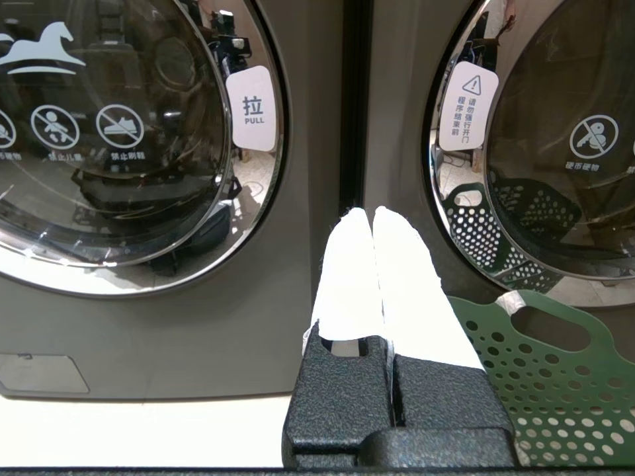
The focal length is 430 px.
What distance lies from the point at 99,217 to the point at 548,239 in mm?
621

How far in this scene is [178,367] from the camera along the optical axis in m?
0.78

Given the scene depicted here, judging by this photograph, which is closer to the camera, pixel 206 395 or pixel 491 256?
pixel 491 256

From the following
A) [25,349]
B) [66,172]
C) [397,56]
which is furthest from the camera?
[25,349]

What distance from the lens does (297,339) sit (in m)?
0.76

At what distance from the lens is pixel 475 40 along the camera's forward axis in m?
0.44

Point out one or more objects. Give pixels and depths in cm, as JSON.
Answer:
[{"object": "basket", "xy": [573, 391], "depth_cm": 60.7}]

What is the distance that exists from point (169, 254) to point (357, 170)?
0.29 m

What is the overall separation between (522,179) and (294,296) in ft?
1.23

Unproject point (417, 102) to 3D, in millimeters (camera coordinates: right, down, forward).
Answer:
(113, -154, 487)

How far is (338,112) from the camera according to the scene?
0.55 metres

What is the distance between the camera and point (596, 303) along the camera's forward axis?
2.050 feet

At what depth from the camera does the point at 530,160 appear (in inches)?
20.40

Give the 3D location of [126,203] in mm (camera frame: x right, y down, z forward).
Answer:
(-256, -46, 592)

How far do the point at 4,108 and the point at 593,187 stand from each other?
2.363 ft

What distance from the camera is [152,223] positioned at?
1.993ft

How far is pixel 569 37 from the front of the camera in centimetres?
43.5

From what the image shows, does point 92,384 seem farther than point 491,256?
Yes
